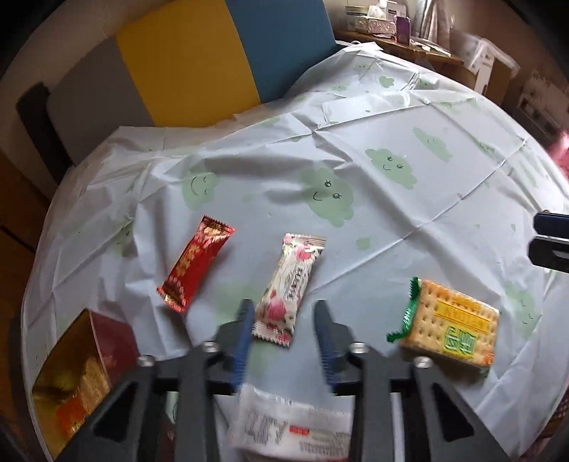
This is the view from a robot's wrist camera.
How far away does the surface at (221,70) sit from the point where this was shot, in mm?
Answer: 520
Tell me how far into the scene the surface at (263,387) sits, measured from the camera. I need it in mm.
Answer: 128
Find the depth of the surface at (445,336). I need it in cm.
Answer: 10.9
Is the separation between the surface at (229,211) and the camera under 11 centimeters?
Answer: no
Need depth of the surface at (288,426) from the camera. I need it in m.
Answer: 0.103
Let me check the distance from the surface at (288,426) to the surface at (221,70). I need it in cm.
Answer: 83.6
